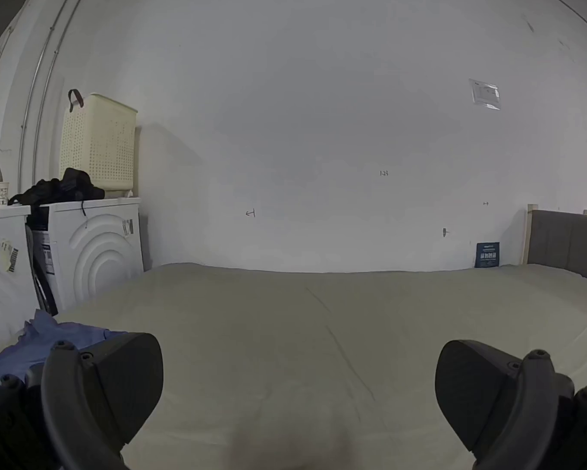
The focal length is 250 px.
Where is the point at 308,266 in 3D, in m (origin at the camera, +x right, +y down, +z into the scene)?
(0.070, 0.155, 1.174)

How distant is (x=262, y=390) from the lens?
1.212 feet

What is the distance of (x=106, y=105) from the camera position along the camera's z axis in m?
0.829

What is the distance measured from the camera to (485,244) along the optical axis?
1.063m

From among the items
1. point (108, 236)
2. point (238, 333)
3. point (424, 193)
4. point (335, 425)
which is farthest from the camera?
point (424, 193)

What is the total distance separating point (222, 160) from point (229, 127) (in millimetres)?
171

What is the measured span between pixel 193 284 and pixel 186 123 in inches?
33.15

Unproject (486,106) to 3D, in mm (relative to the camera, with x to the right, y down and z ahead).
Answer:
(1068, -705, 947)

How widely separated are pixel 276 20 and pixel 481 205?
1.515 metres

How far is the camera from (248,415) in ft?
1.020

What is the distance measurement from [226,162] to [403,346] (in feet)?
3.518

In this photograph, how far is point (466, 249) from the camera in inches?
42.46

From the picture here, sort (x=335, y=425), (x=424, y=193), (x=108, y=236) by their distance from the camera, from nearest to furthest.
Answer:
1. (x=335, y=425)
2. (x=108, y=236)
3. (x=424, y=193)

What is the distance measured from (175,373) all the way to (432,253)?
1.180 metres

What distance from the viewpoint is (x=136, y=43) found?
3.604 feet

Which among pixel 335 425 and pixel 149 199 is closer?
pixel 335 425

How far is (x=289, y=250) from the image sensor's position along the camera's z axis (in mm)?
1176

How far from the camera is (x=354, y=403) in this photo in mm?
332

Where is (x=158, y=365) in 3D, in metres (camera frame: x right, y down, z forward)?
(-0.053, 0.052, 0.079)

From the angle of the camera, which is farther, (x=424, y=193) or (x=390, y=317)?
(x=424, y=193)

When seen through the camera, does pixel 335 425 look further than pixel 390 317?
No

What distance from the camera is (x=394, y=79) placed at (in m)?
0.996

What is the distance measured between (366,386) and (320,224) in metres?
0.833
